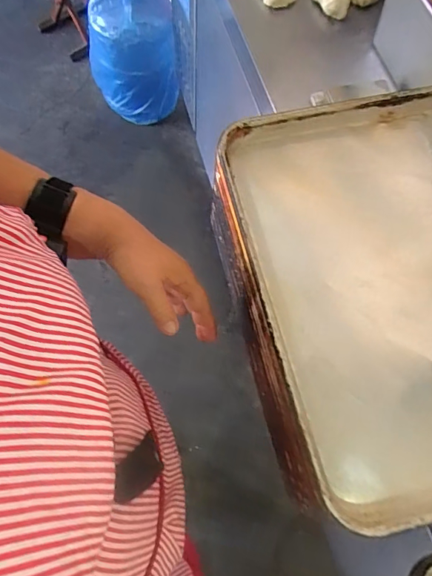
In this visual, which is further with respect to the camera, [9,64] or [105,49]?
[9,64]

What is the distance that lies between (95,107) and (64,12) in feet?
1.35

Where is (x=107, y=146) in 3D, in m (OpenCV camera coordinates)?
(-0.393, -0.511, 1.603)

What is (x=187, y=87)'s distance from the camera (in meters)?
1.36

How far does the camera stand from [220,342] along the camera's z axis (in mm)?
1345

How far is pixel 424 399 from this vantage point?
41.3 centimetres

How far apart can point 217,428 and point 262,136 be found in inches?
37.97

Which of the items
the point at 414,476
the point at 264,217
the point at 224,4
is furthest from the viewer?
the point at 224,4

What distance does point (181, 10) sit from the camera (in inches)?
45.54

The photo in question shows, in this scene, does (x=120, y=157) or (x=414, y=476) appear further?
(x=120, y=157)

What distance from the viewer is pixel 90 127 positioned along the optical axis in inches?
63.86

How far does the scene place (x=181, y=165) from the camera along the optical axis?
1.61 metres

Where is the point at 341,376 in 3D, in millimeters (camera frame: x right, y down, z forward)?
(116, 82, 417)

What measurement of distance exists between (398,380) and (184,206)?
1.29m

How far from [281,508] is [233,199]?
101.2cm

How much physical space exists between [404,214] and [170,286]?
0.837ft

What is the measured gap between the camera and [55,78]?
1701 mm

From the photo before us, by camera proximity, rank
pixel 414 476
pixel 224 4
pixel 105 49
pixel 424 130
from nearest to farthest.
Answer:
1. pixel 414 476
2. pixel 424 130
3. pixel 224 4
4. pixel 105 49

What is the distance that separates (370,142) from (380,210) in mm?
95

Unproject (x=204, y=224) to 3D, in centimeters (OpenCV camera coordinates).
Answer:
(-3.9, -22.3, 157.8)

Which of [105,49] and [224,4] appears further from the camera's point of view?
[105,49]

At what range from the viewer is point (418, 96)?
0.51m

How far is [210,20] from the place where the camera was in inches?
36.93
